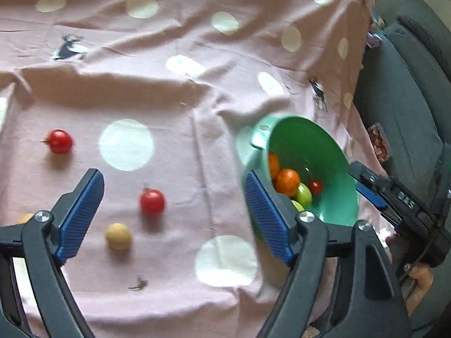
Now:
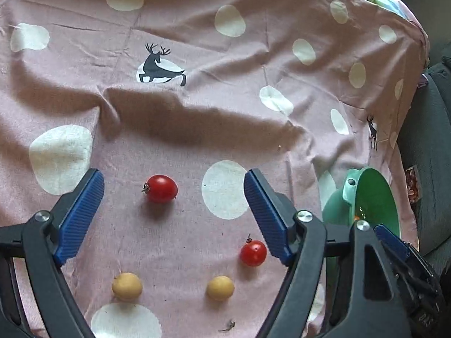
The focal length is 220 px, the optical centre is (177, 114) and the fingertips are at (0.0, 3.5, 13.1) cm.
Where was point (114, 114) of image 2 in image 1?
[26, 87]
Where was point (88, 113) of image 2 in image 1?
[7, 87]
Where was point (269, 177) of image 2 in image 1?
[174, 133]
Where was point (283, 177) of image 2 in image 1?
[188, 131]
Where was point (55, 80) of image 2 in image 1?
out of view
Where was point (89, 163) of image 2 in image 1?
[4, 122]
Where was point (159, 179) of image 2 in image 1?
[57, 133]
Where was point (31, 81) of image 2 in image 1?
out of view
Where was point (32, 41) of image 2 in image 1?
out of view
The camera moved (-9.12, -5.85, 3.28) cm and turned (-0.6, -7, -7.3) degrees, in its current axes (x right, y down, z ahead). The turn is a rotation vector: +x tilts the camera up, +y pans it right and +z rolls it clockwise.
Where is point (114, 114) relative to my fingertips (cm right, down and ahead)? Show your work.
Same point in image 1: (26, 87)
Lens distortion: too large to triangulate
Depth ≈ 21.6 cm
Right of the camera ≈ -6.4 cm
Down from the camera ≈ 0.0 cm
Offset = (right, down, depth) − fingertips = (-6.4, 0.0, 21.6) − (0.0, 3.5, 13.1) = (-6.4, -3.5, 8.5) cm
Would the fingertips close on that exact spot? no
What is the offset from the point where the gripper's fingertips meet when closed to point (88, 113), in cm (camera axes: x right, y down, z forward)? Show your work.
Same point in image 1: (7, 87)
Lens distortion: too large to triangulate
Depth ≈ 19.9 cm
Right of the camera ≈ -8.5 cm
Down from the camera ≈ -0.1 cm
Offset = (right, down, depth) − fingertips = (-8.5, -0.1, 19.9) − (0.0, 3.5, 13.1) = (-8.5, -3.6, 6.8) cm
Would the fingertips close on that exact spot? no
